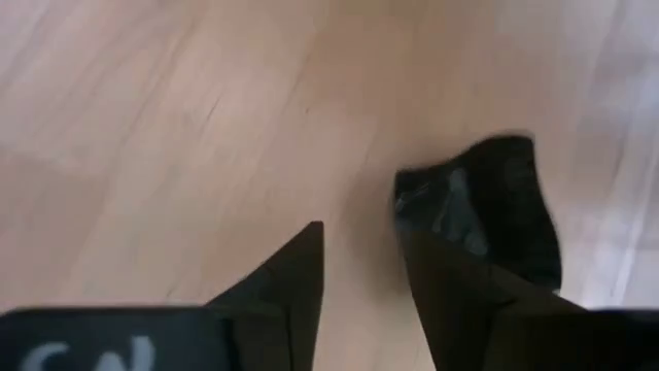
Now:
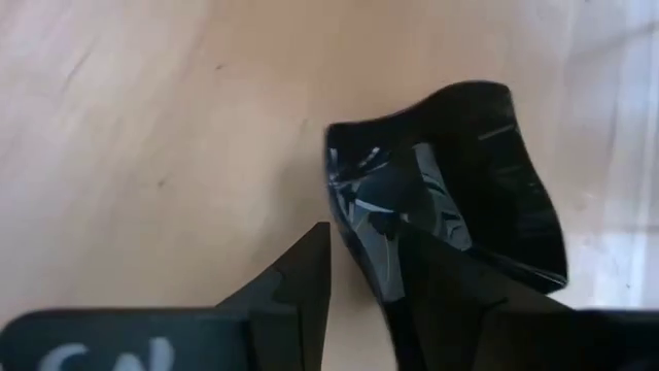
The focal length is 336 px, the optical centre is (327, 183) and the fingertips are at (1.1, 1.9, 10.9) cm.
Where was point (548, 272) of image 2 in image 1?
[544, 274]
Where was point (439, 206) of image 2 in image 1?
[469, 230]
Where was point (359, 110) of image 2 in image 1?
[413, 150]
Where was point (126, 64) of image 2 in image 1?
[245, 106]
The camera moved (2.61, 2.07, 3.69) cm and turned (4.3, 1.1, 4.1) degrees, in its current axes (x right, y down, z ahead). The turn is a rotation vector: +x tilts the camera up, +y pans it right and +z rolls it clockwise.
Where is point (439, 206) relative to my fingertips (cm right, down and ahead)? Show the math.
Same point in image 1: (469, 230)
Lens distortion: small
Without the rotation = (469, 230) rotated by (-4.3, -1.1, -4.1) degrees = (467, 245)
Disparity in y = 245 - 206 = 39 px
Pixels from centre = 245 - 183 = 62 px
Depth = (focal length * move down - pixels from centre * move ahead) / disparity = (336 * 2.07 - 62 * 3.69) / 39 = (695.52 - 228.78) / 39 = 466.74 / 39 = 12.0 cm
Right of the camera = (x - centre x) * depth / focal length = (439 - 327) * 12.0 / 336 = 4.0 cm
Down from the camera = (y - centre y) * depth / focal length = (206 - 183) * 12.0 / 336 = 0.8 cm
From the fingertips = (right, down, depth) - fingertips = (4.0, 0.8, 12.0) - (1.1, 1.9, 10.9) = (2.9, -1.1, 1.1) cm
Would closing now pinch that exact spot? maybe
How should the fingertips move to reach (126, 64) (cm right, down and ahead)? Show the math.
Same point in image 1: (245, 106)
Lens distortion: small
Without the rotation = (245, 106) rotated by (-4.3, -1.1, -4.1) degrees = (235, 138)
Disparity in x = 235 - 126 = 109 px
Pixels from centre = 235 - 327 = -92 px
Depth = (focal length * move right - pixels from centre * move ahead) / disparity = (336 * 2.61 - (-92) * 3.69) / 109 = (876.96 - (-339.48)) / 109 = 1216.44 / 109 = 11.2 cm
Right of the camera = (x - centre x) * depth / focal length = (126 - 327) * 11.2 / 336 = -6.7 cm
Down from the camera = (y - centre y) * depth / focal length = (64 - 183) * 11.2 / 336 = -4.0 cm
From the fingertips = (right, down, depth) - fingertips = (-6.7, -4.0, 11.2) - (1.1, 1.9, 10.9) = (-7.8, -5.9, 0.3) cm
Would closing now pinch that exact spot? no
